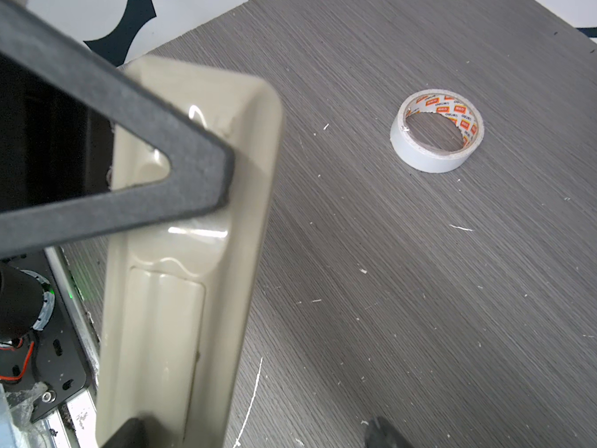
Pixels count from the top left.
gripper advance to level with the white tape roll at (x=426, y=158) (inches) ... 10.9
gripper-frame in-plane TCP move to the white tape roll (inches) ... 7.4 to the right, 1.4 up
